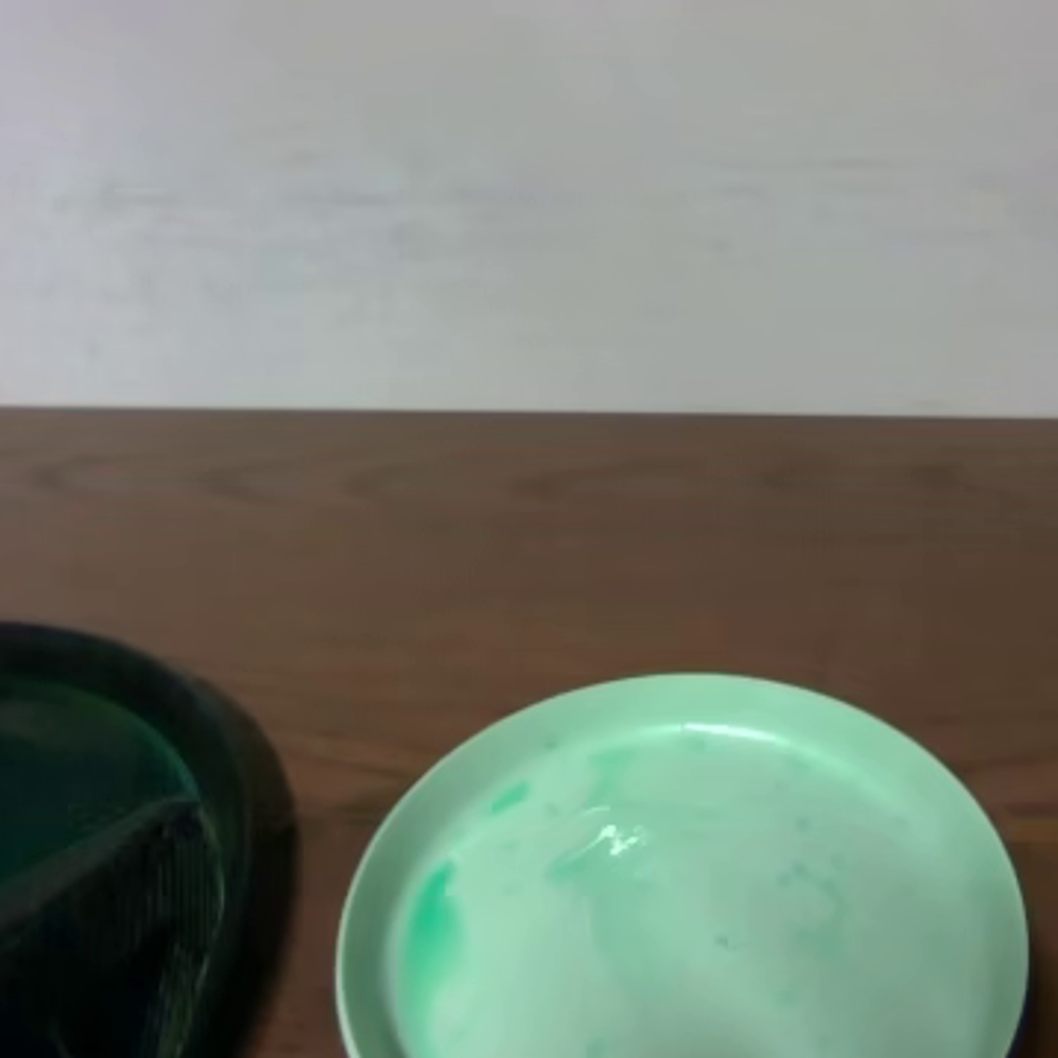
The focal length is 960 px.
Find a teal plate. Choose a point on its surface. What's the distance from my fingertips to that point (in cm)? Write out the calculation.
Where the fingertips would meet: pixel (670, 877), depth ≈ 9.5 cm
Teal plate: pixel (691, 873), depth ≈ 29.2 cm
Forward = object depth - fingertip depth = 29.2 - 9.5 = 19.7 cm
Right of the fingertips ≈ 0.6 cm
Down from the fingertips ≈ 7.1 cm
Straight-line distance = sqrt(forward^2 + right^2 + down^2) = sqrt(19.7^2 + 0.6^2 + 7.1^2) = 20.9 cm
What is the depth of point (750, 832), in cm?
30.4
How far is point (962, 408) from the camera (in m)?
0.610
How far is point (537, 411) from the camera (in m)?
0.635
